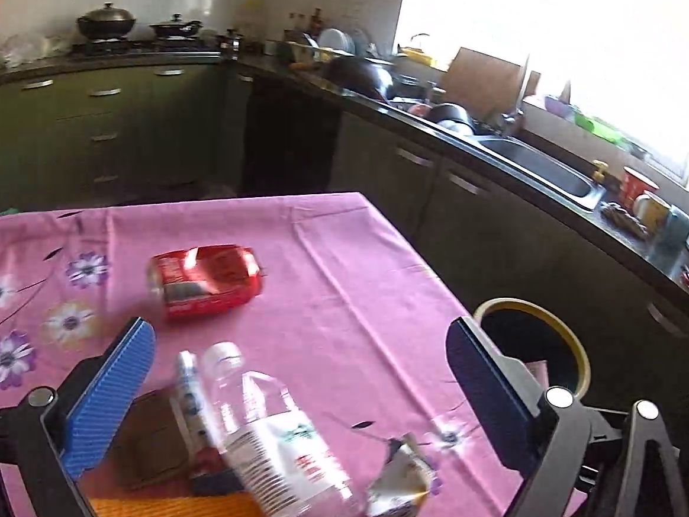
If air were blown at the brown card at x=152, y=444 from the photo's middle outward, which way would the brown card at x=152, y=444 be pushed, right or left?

Left

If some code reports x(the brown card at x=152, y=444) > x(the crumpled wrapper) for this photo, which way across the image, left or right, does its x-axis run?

Left

